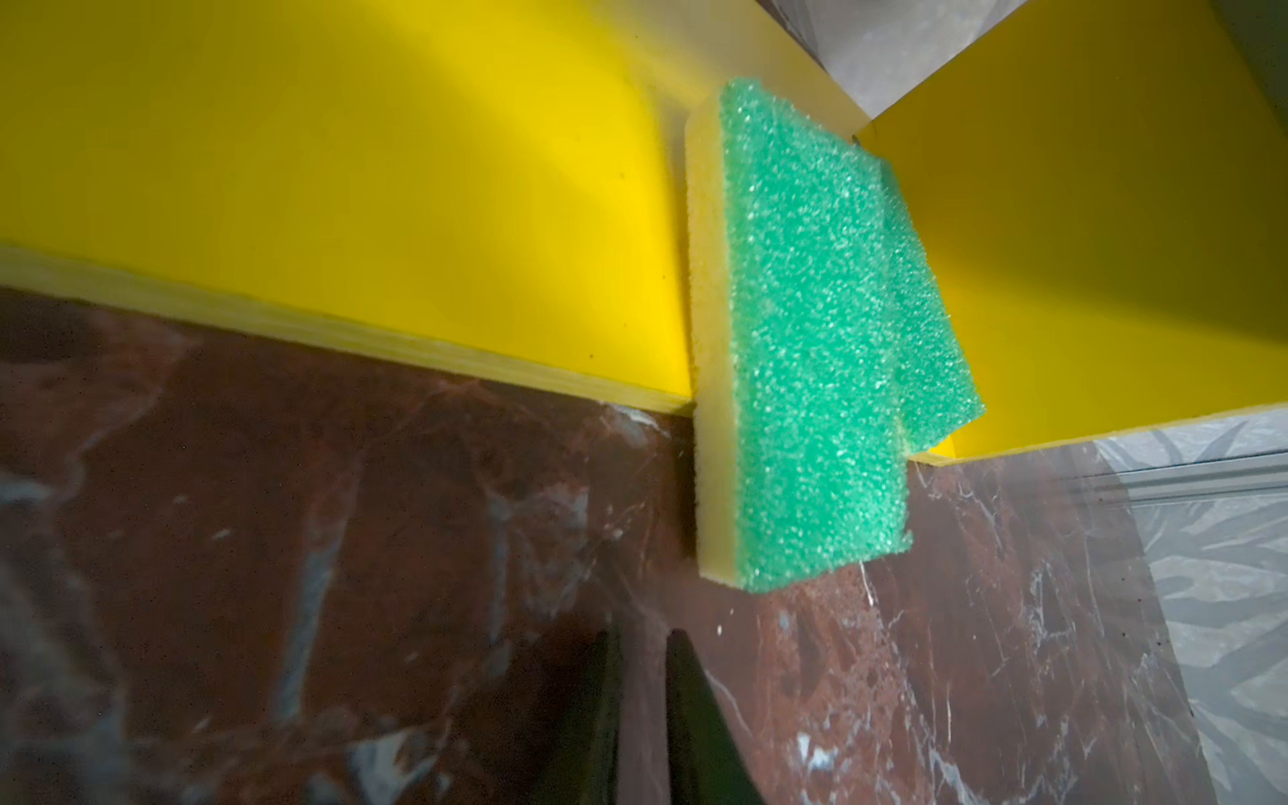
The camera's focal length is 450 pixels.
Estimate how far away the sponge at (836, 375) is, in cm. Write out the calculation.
True span ≈ 11.6 cm
Edges: (829, 133), (842, 564)
Span in the image = √((842 − 829)² + (564 − 133)²) = 431 px
Distance from the camera = focal length × true span / span in the image = 450 × 11.6 / 431 = 12.1 cm
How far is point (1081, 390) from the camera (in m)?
0.188
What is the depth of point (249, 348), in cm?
7.6
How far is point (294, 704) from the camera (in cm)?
6.8
